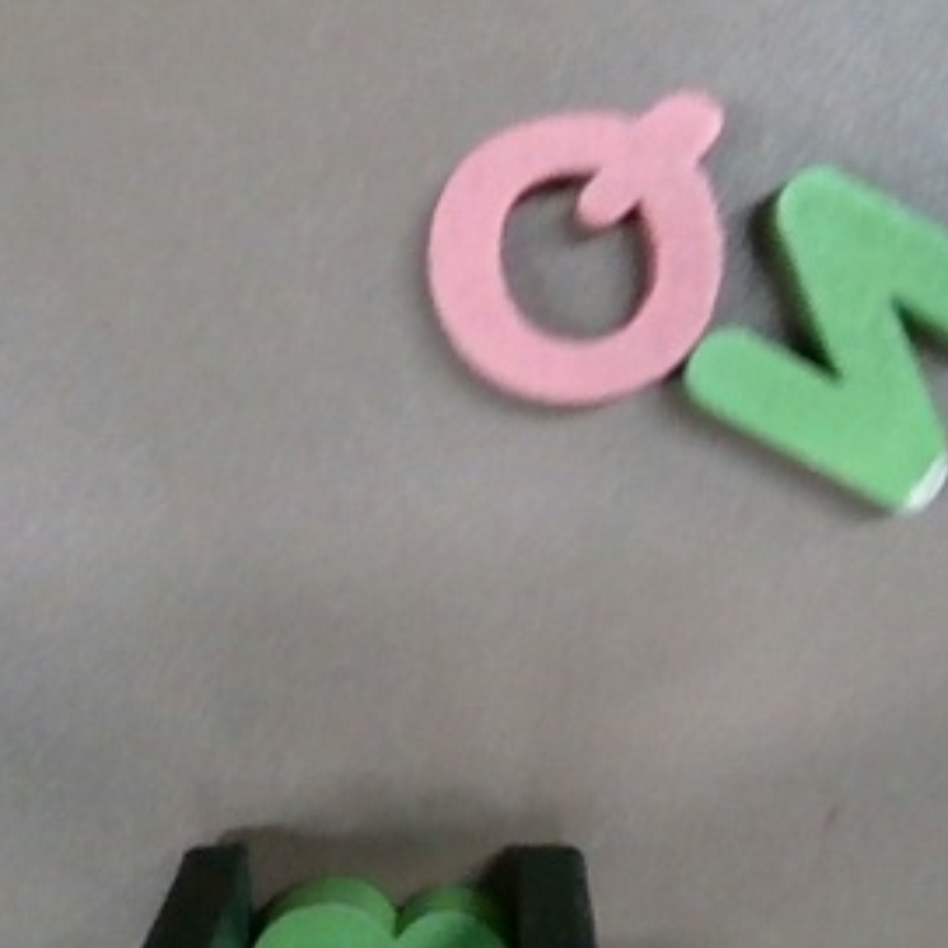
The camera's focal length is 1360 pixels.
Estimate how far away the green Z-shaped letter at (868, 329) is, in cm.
15.1
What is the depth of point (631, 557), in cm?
15.9
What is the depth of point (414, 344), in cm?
15.9
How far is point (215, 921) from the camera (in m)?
0.14
